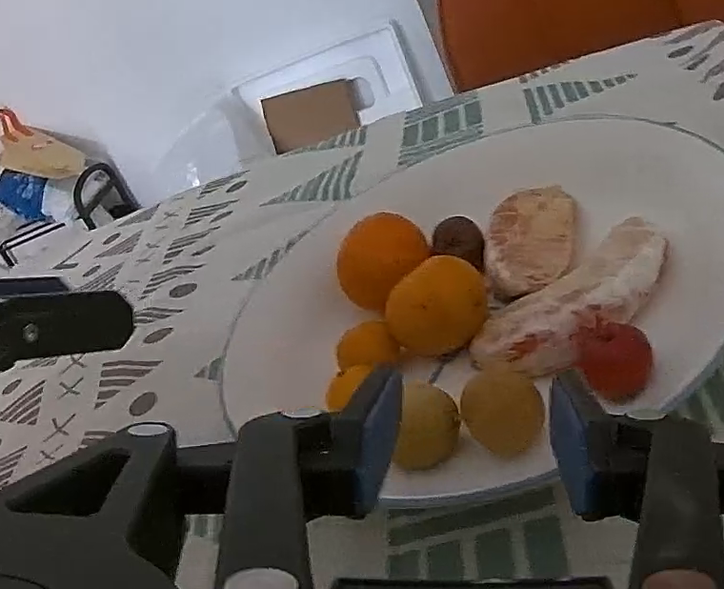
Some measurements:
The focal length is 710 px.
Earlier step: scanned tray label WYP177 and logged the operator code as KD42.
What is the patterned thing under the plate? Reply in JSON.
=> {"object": "tablecloth"}
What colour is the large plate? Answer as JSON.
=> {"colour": "white"}
the surface at (271, 15) further than 200 centimetres from cam
=> Nope
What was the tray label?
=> The tray label was WYP177.
Report the depth value at the red fruit seen at (613, 355). Measure in cm. No need to be exact. Number only.
=> 21
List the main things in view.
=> Plate, assorted fruit, patterned tablecloth, gripper, brown rectangular object
